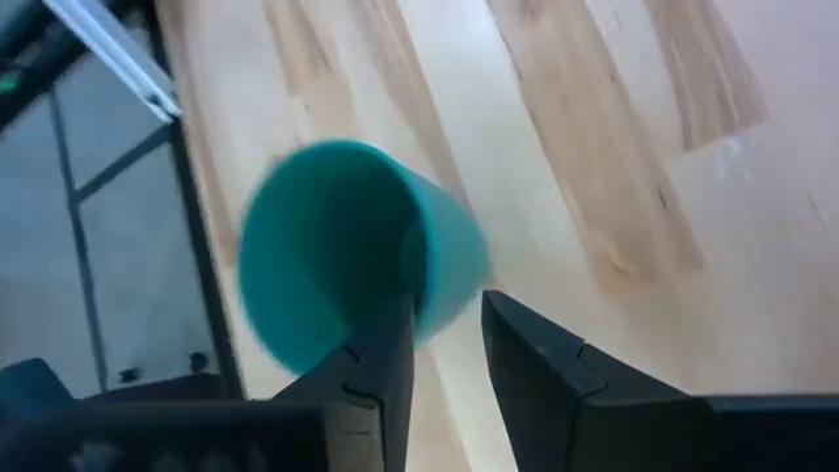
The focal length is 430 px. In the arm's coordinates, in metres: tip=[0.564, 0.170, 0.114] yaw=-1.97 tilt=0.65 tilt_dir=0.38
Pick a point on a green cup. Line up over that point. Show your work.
Green cup: pixel (359, 236)
Spot straight below the gripper: (545, 291)
Gap right in the image: about -0.078 m
Gap up in the image: about 0.026 m
Image right, in the arm's axes = (cos(yaw), sin(yaw)) = (cos(-1.97), sin(-1.97)) = (-0.389, -0.921)
Image up, in the arm's axes = (-sin(yaw), cos(yaw)) = (0.921, -0.389)
Move = gap right * image right + gap up * image up = -0.078 * (-0.389, -0.921) + 0.026 * (0.921, -0.389) = (0.054, 0.062) m
Goal = tip + move = (0.564, 0.170) + (0.054, 0.062) = (0.618, 0.232) m
Distance to move = sqrt(0.054^2 + 0.062^2) = 0.082 m
Already lined up (within 0.02 m)? 0.082 >= 0.02, so no
